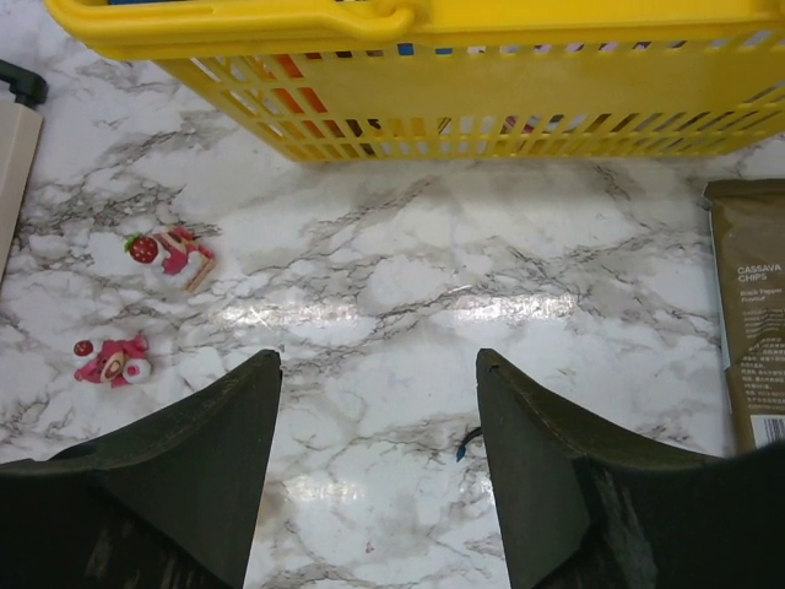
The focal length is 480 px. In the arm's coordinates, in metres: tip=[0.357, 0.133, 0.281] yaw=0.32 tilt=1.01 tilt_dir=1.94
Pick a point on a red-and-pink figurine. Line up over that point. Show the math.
Red-and-pink figurine: pixel (178, 258)
Spot straight below the gripper: (413, 361)
Error right in the picture ~ -0.188 m
Error up in the picture ~ 0.084 m
Picture right, in the arm's axes = (cos(yaw), sin(yaw)) = (cos(0.32), sin(0.32)) = (0.949, 0.315)
Picture up, in the arm's axes = (-sin(yaw), cos(yaw)) = (-0.315, 0.949)
Move = error right * picture right + error up * picture up = -0.188 * (0.949, 0.315) + 0.084 * (-0.315, 0.949) = (-0.205, 0.020) m
Goal = tip + move = (0.357, 0.133) + (-0.205, 0.020) = (0.152, 0.153) m
Length of the move = sqrt((-0.205)**2 + 0.020**2) = 0.206 m
Lined up to begin with (within 0.02 m)? 0.206 >= 0.02, so no
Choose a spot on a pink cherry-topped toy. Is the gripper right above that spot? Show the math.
Pink cherry-topped toy: pixel (118, 362)
Spot straight below the gripper: (413, 361)
Error right in the picture ~ -0.240 m
Error up in the picture ~ 0.001 m
Picture right, in the arm's axes = (cos(yaw), sin(yaw)) = (cos(0.32), sin(0.32)) = (0.949, 0.315)
Picture up, in the arm's axes = (-sin(yaw), cos(yaw)) = (-0.315, 0.949)
Move = error right * picture right + error up * picture up = -0.240 * (0.949, 0.315) + 0.001 * (-0.315, 0.949) = (-0.228, -0.075) m
Goal = tip + move = (0.357, 0.133) + (-0.228, -0.075) = (0.129, 0.058) m
Length of the move = sqrt((-0.228)**2 + (-0.075)**2) = 0.240 m
Lined up (within 0.02 m)? 0.240 >= 0.02, so no
